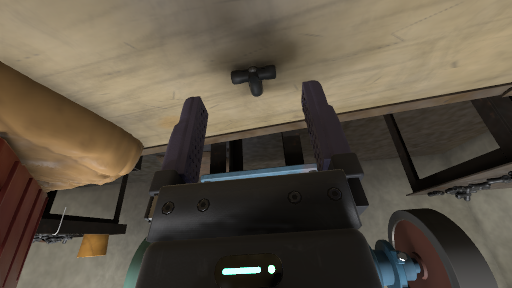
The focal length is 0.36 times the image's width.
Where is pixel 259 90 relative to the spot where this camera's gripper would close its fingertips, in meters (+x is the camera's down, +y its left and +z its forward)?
(-0.019, -0.006, 0.049)

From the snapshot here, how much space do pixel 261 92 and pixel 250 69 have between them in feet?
0.089

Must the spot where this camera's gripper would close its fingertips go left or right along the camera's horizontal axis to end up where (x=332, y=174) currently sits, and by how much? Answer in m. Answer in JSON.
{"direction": "right", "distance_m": 0.029}

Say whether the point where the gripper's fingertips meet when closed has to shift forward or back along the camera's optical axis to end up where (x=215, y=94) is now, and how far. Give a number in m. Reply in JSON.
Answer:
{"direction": "forward", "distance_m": 0.067}

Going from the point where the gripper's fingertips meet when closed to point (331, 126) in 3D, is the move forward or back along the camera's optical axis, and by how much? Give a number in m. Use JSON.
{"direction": "back", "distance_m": 0.034}

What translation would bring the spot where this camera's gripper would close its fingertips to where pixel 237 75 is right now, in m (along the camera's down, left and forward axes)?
(-0.027, 0.012, 0.034)

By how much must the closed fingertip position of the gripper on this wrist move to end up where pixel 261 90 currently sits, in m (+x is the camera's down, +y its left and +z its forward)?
(-0.019, -0.008, 0.051)

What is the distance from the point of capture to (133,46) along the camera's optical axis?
141 mm

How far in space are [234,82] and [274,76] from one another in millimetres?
33

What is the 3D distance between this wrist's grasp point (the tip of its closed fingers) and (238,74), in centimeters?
4.5

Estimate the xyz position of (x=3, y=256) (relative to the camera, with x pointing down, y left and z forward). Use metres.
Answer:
(0.111, 0.249, 0.195)

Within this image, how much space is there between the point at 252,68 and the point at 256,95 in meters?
0.028

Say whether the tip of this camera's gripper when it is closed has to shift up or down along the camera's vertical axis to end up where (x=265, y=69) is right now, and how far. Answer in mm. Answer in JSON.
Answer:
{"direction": "up", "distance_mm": 31}

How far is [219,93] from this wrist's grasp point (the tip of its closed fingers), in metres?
0.076

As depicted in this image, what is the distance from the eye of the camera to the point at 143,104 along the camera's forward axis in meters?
0.201

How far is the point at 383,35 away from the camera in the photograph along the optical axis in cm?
14.5

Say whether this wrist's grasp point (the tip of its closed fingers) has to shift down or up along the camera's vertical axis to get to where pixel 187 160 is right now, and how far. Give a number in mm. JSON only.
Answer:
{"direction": "down", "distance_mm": 37}

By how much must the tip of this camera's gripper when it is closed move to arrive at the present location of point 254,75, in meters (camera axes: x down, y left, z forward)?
(-0.026, -0.001, 0.032)

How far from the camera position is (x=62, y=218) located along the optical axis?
0.572m

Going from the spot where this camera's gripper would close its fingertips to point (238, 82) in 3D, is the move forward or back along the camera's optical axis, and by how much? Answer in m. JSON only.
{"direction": "forward", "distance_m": 0.037}
